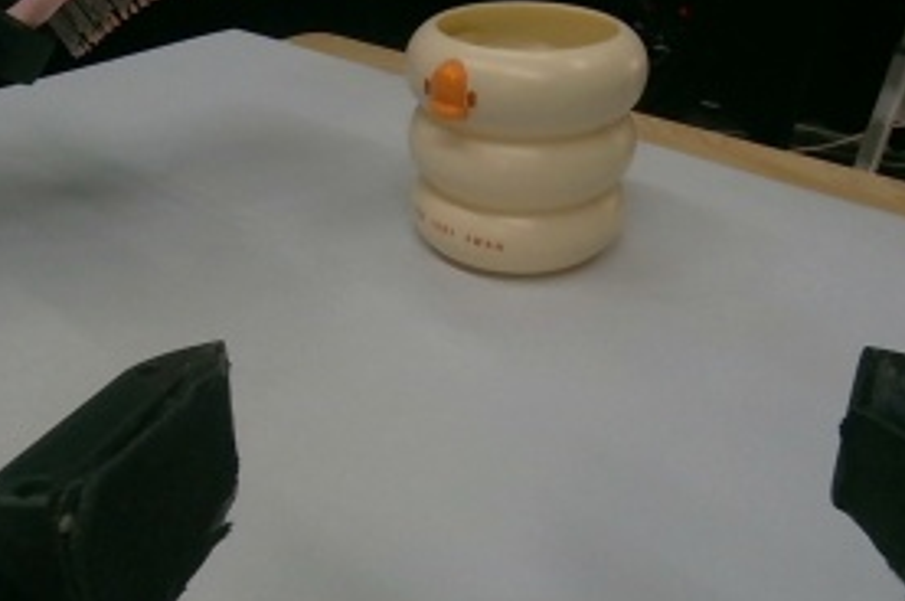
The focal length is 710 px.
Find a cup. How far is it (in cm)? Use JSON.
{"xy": [524, 138], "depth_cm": 28.1}
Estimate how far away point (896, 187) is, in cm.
44.8
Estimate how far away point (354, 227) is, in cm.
36.2
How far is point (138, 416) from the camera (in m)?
0.071
